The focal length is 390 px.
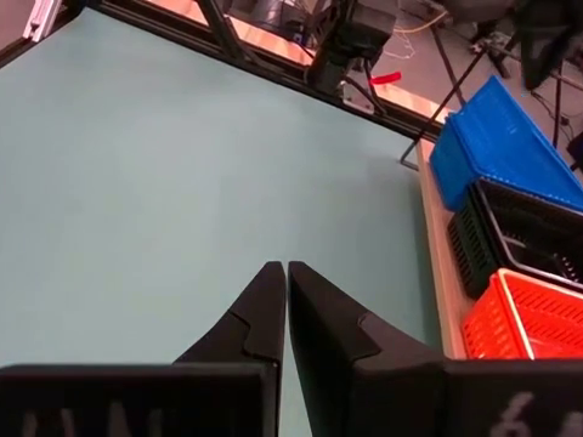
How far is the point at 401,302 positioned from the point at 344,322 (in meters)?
0.347

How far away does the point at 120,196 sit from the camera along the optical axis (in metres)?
0.351

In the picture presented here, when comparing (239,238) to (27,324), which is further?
(239,238)

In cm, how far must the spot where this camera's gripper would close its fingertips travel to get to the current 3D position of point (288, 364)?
22.2

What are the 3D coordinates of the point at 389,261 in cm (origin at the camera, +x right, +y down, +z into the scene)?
(10.2, 4.6, 43.1)

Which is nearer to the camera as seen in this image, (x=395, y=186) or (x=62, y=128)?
(x=62, y=128)

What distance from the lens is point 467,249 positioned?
384 millimetres

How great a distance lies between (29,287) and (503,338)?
0.339 meters

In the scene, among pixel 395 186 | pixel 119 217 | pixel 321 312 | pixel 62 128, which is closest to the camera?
pixel 321 312

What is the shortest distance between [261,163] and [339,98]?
211 mm

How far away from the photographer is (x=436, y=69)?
125.94 inches

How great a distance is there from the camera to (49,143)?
1.169 feet

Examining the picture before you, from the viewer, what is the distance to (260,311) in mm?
74

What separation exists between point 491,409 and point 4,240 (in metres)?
0.339

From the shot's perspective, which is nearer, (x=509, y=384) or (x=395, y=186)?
(x=509, y=384)

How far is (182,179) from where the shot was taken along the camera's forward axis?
394mm

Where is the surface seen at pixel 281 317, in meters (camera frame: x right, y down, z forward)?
(-0.002, 0.018, 0.073)

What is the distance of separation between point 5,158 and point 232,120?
0.251m

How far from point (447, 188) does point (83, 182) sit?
379mm

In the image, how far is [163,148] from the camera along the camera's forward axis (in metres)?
0.412

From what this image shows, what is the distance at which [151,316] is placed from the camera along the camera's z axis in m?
0.291

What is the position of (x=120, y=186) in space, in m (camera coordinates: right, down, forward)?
(-0.160, -0.030, 0.358)

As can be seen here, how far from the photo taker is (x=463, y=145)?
1.444ft

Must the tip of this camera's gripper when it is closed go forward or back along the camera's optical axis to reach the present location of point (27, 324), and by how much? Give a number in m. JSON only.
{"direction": "forward", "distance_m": 0.142}

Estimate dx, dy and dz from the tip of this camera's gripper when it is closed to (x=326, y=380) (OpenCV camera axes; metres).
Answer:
(0.005, 0.011, -0.037)

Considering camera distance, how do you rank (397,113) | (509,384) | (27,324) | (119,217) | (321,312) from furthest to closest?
(397,113) → (119,217) → (27,324) → (321,312) → (509,384)

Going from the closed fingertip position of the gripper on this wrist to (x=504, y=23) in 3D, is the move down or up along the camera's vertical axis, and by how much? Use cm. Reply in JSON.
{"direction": "up", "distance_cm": 17.7}
